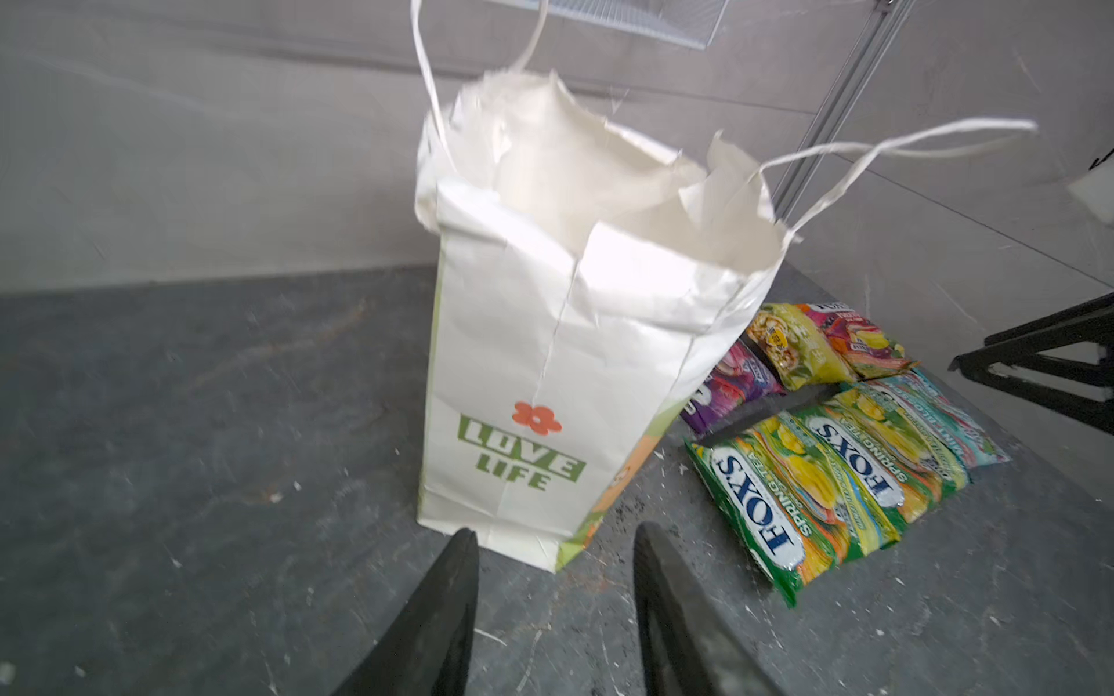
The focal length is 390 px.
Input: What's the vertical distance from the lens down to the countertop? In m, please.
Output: Roughly 0.315 m.
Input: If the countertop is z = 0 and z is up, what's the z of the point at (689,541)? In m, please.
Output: Roughly 0.000 m.
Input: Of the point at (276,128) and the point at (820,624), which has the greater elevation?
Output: The point at (276,128).
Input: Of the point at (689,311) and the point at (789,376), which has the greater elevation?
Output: The point at (689,311).
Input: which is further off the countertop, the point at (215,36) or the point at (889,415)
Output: The point at (215,36).
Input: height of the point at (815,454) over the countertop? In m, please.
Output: Roughly 0.033 m.
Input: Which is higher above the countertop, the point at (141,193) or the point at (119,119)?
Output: The point at (119,119).
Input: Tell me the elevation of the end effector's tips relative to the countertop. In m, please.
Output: Roughly 0.216 m.
